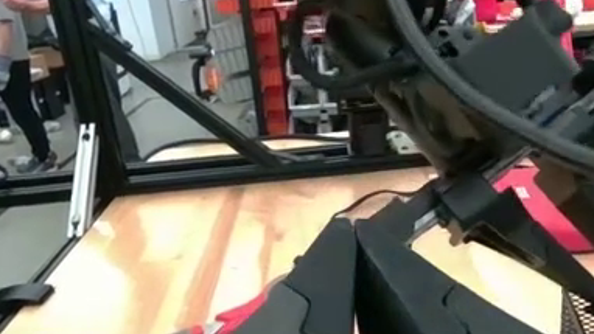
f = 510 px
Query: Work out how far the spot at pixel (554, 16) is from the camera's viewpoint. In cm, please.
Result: 19.9 cm
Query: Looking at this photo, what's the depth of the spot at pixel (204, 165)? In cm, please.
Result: 72.0 cm
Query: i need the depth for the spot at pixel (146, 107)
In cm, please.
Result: 382.6 cm
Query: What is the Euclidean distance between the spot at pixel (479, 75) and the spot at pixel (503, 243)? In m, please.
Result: 0.091 m
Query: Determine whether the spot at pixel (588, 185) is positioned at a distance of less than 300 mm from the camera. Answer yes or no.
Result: yes
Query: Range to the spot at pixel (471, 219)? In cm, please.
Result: 23.3 cm
